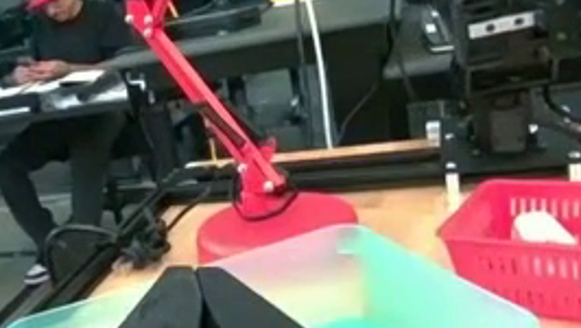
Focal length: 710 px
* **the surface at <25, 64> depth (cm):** 265
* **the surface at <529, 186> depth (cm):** 57
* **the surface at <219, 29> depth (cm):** 119
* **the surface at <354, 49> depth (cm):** 109
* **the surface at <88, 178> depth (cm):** 253
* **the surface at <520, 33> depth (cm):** 56
